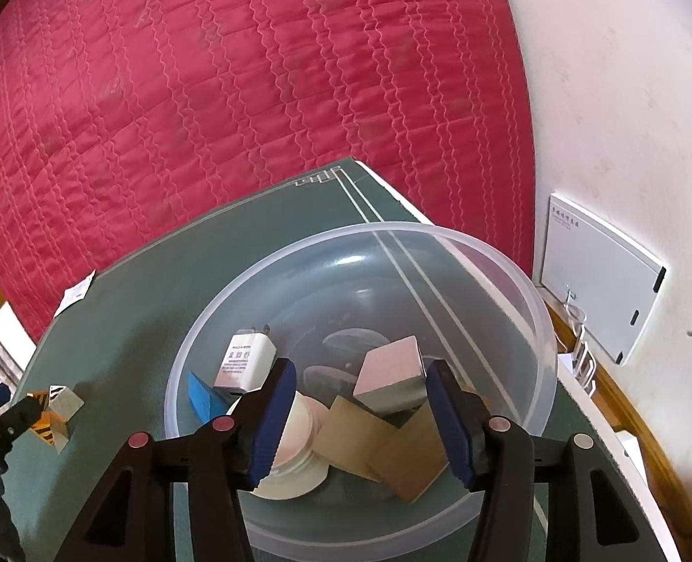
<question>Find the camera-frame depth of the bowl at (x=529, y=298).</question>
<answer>I'd estimate 13.6cm.</answer>
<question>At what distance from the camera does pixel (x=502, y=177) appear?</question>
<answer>Maybe 66.9cm.</answer>
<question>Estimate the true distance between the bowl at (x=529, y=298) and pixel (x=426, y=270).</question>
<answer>9.3cm</answer>
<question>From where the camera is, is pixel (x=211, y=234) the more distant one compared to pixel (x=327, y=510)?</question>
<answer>yes</answer>
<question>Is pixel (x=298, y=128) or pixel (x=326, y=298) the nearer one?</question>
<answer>Closer: pixel (x=326, y=298)</answer>
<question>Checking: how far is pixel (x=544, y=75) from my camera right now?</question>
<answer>I'd say 48.3cm.</answer>
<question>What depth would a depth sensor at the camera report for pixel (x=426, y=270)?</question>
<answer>22.0cm.</answer>
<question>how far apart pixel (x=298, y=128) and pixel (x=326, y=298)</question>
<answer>That's roughly 44.4cm.</answer>
